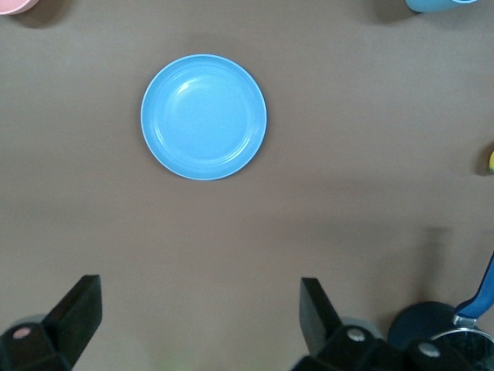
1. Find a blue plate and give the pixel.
(203,116)
